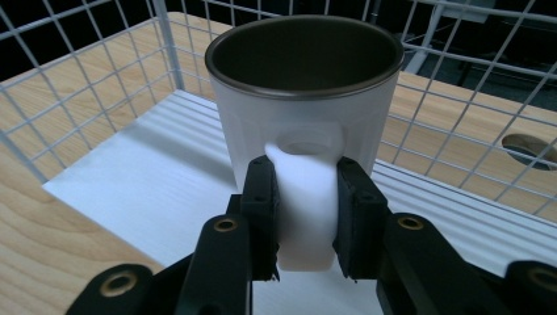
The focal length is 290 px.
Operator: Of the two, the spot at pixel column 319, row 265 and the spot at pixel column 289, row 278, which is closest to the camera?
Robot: spot at pixel column 319, row 265
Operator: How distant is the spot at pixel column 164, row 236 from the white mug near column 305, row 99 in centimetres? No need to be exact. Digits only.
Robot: 15
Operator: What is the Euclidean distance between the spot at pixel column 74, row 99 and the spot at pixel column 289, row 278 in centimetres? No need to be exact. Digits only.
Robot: 31
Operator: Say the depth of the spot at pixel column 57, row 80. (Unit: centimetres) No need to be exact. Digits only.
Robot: 35
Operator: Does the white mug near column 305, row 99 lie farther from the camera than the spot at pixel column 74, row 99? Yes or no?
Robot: no
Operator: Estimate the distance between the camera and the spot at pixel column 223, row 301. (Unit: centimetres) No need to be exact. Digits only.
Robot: 5
